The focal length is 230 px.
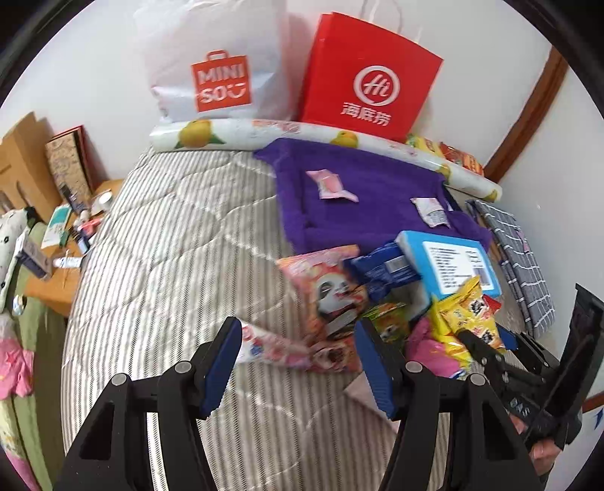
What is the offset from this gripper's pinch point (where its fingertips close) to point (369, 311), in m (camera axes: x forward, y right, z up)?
(0.057, 0.061, -0.007)

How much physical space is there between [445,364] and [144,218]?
352 millimetres

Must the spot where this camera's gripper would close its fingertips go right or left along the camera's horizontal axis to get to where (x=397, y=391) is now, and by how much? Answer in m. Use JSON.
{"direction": "right", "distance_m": 0.034}

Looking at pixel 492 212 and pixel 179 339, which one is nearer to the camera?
pixel 179 339

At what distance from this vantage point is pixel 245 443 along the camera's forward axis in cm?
14.2

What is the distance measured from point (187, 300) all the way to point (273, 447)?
156 millimetres

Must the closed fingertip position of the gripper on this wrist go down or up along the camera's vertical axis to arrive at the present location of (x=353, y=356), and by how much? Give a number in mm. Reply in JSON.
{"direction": "down", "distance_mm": 46}

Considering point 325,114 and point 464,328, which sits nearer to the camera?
point 464,328

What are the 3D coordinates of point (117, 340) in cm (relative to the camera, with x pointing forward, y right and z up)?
(16.1, -17.1, -7.4)

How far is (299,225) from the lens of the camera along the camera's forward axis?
8.90 inches

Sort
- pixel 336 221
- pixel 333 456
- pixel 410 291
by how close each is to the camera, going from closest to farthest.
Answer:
1. pixel 333 456
2. pixel 410 291
3. pixel 336 221

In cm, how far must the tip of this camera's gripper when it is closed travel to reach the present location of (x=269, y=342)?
6.4

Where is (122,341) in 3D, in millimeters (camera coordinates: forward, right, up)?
(162, -164, -75)

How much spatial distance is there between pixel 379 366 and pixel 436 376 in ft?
0.074

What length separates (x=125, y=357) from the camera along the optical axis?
6.11 inches

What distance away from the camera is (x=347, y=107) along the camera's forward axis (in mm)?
350

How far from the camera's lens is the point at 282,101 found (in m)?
0.332

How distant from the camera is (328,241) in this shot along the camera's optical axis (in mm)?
231

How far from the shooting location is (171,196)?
0.273 meters

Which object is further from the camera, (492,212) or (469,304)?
(492,212)

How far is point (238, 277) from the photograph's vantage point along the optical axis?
0.751ft

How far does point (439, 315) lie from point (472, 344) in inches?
1.71

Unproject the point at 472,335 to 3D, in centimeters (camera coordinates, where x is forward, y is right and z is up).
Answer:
(15.7, 15.7, -6.6)

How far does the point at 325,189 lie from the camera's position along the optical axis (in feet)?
0.952

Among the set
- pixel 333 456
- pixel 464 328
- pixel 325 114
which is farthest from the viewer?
pixel 325 114

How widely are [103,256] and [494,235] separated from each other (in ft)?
2.184

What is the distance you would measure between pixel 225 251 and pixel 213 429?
0.584 feet
